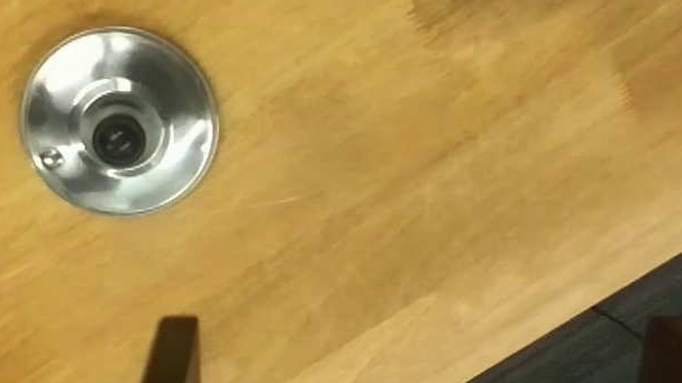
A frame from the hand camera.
Operator: The lid near 129,96 and the table near 343,228: which of them is farther from the lens?
Robot: The table.
Operator: What depth does the camera see the surface at 187,75 at? (in centimeters) Round it.
Robot: Approximately 40 cm.
Operator: What depth would a depth sensor at the camera report for the surface at 72,257? (in centimeters) Round it.
Robot: Approximately 43 cm.
Operator: If I drew a straight line from the lid near 129,96 to the table near 343,228, how long would it be? (in centimeters) Round it.
Robot: Approximately 14 cm.
Operator: Tell me the distance between the camera and the surface at 483,45. (in centimeters) Round it.
Robot: Approximately 44 cm.
Operator: Tell me how far it is between the surface at 483,45 and the surface at 662,182. (in centimeters) Round it.
Robot: Approximately 14 cm.
